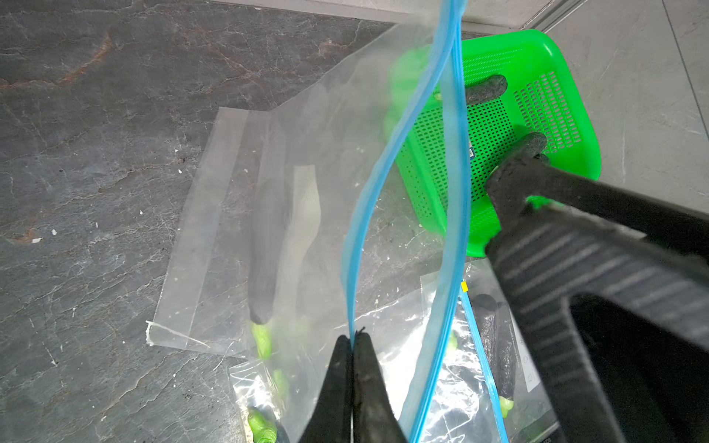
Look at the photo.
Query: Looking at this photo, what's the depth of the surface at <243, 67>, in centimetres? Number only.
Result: 33.7
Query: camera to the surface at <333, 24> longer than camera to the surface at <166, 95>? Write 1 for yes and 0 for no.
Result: 1
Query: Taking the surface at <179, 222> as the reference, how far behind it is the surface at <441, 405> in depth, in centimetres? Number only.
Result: 5.5
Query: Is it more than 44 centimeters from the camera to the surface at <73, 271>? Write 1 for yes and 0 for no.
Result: 0
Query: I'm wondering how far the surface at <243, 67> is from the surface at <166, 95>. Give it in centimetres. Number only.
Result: 10.1
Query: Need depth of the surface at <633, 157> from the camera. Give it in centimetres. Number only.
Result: 49.6
